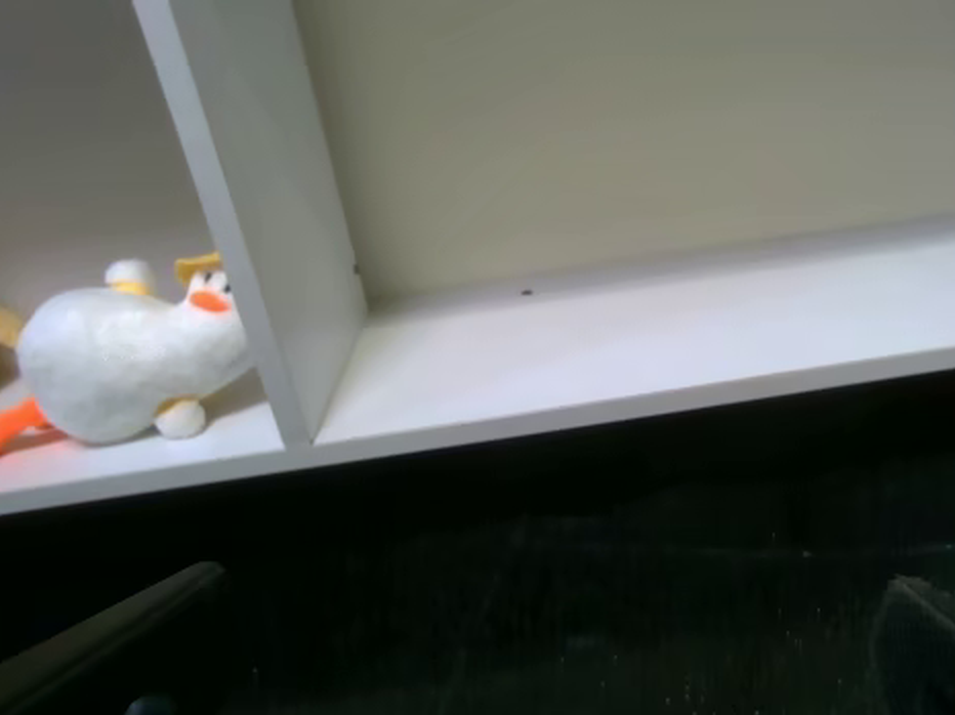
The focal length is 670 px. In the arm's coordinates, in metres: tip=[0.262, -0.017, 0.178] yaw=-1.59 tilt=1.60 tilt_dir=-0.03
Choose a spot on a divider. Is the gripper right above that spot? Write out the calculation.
Divider: pixel (224, 41)
Where the gripper would land: below the picture
Offset right in the picture ≈ -0.123 m
Offset up in the picture ≈ 0.218 m
Picture right, in the arm's axes = (cos(yaw), sin(yaw)) = (cos(-1.59), sin(-1.59)) = (-0.019, -1.000)
Picture up, in the arm's axes = (-sin(yaw), cos(yaw)) = (1.000, -0.019)
Move = offset right · picture right + offset up · picture up = -0.123 · (-0.019, -1.000) + 0.218 · (1.000, -0.019) = (0.220, 0.119) m
Target = tip + move = (0.262, -0.017) + (0.220, 0.119) = (0.482, 0.102) m
Distance to move = √(0.220² + 0.119²) = 0.250 m
Lined up (within 0.02 m)? 0.250 ≥ 0.02, so no
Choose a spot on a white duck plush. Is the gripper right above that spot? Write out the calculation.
White duck plush: pixel (130, 355)
Where the gripper would land: below the picture
Offset right in the picture ≈ -0.200 m
Offset up in the picture ≈ 0.192 m
Picture right, in the arm's axes = (cos(yaw), sin(yaw)) = (cos(-1.59), sin(-1.59)) = (-0.019, -1.000)
Picture up, in the arm's axes = (-sin(yaw), cos(yaw)) = (1.000, -0.019)
Move = offset right · picture right + offset up · picture up = -0.200 · (-0.019, -1.000) + 0.192 · (1.000, -0.019) = (0.196, 0.196) m
Target = tip + move = (0.262, -0.017) + (0.196, 0.196) = (0.458, 0.179) m
Distance to move = √(0.196² + 0.196²) = 0.277 m
Lined up (within 0.02 m)? 0.277 ≥ 0.02, so no
